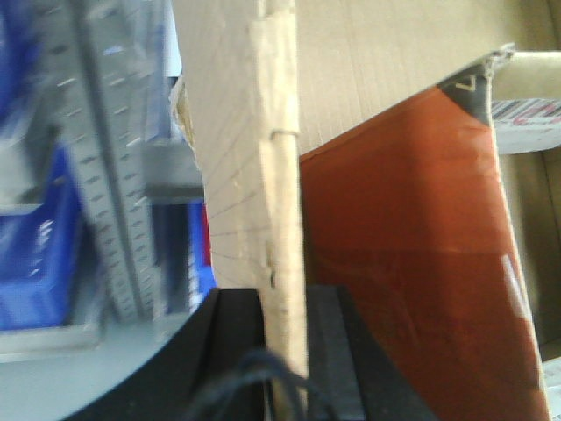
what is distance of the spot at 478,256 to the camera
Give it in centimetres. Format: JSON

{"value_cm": 13.6}

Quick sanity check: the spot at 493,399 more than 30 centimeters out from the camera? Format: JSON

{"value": false}

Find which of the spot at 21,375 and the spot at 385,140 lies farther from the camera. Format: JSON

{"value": "spot at 21,375"}

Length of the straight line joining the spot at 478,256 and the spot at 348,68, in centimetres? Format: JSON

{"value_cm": 18.0}

